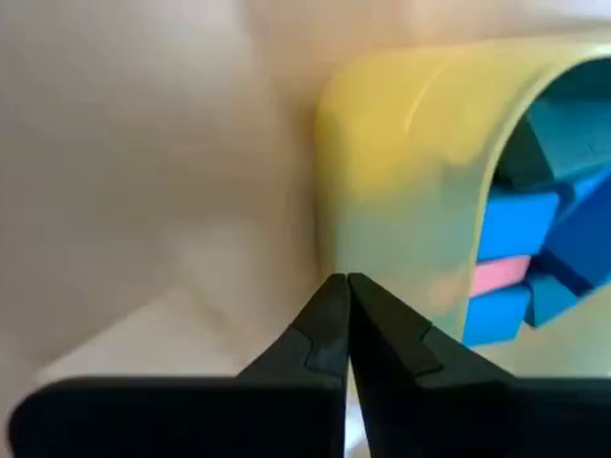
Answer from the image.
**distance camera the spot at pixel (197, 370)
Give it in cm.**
13.9 centimeters

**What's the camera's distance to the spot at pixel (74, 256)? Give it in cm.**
10.5 centimeters

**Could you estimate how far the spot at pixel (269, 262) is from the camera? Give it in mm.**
134 millimeters

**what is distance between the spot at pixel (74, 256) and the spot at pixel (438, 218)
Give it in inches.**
3.6 inches

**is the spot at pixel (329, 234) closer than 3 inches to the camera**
no

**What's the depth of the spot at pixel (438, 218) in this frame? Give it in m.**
0.094 meters

